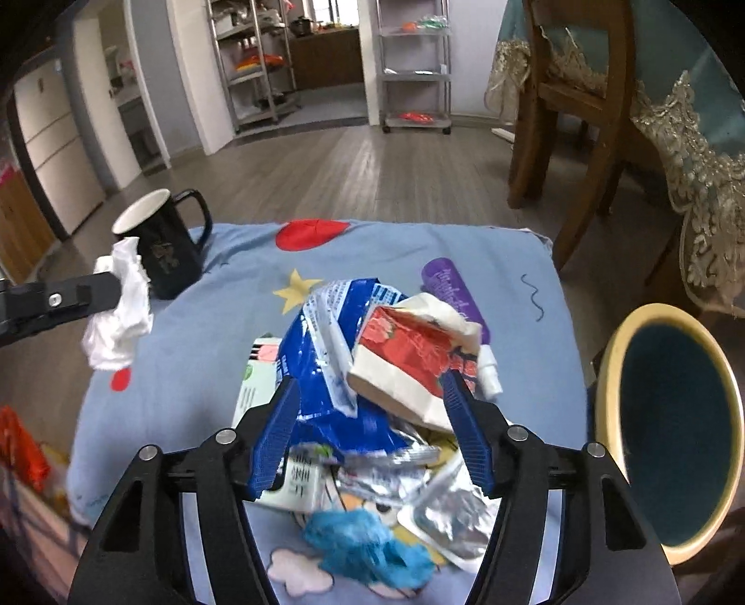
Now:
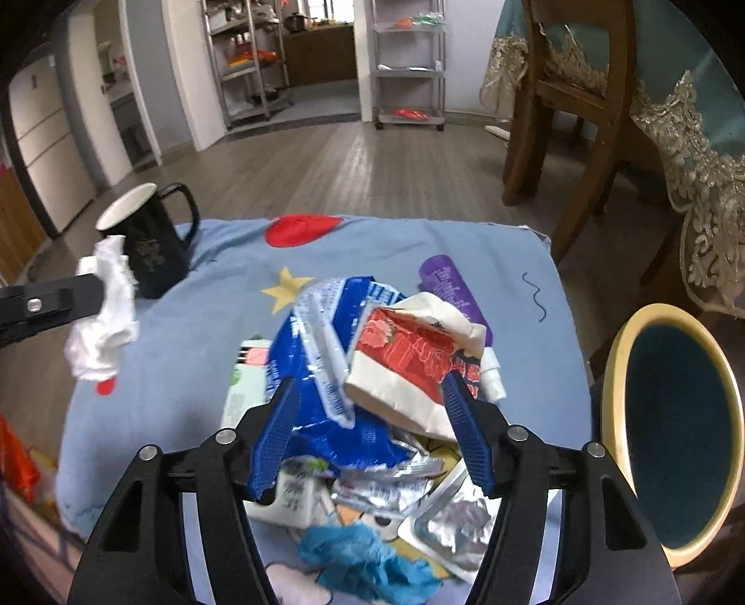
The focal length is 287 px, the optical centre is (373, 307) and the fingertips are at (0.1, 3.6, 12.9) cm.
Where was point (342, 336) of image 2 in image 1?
[347, 333]
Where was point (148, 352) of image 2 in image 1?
[162, 348]
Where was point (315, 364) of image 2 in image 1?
[322, 359]
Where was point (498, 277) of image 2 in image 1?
[498, 279]
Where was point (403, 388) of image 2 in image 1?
[402, 381]
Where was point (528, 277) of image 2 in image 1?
[527, 278]
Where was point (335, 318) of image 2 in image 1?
[340, 317]
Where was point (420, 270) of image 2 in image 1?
[423, 272]
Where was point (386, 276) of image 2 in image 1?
[390, 278]
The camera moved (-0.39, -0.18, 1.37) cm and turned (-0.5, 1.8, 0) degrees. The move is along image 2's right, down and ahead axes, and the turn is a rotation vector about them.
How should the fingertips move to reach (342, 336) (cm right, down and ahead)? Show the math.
In image 1: (347, 333)
Lens distortion: small
With the camera's turn undone = (347, 333) rotated by (0.5, -1.8, 0) degrees = (338, 331)
Parallax in y = 331 - 336 = -5 px, too small to triangulate
Depth: about 16.4 cm
Right of the camera = (x - centre x) * depth / focal length = (342 - 373) * 16.4 / 287 = -1.8 cm
Down from the camera = (y - centre y) * depth / focal length = (336 - 307) * 16.4 / 287 = 1.7 cm
From the fingertips = (right, down, depth) - fingertips = (-1.8, 1.7, 16.4) - (0.1, 3.6, 12.9) = (-1.9, -1.9, 3.5) cm
Between the fingers? no
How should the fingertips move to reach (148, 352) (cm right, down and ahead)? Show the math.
In image 1: (162, 348)
Lens distortion: too large to triangulate
Depth: about 21.8 cm
Right of the camera: about -22.4 cm
Down from the camera: about 4.4 cm
From the fingertips = (right, down, depth) - fingertips = (-22.4, 4.4, 21.8) - (0.1, 3.6, 12.9) = (-22.5, 0.8, 8.9) cm
Between the fingers? no
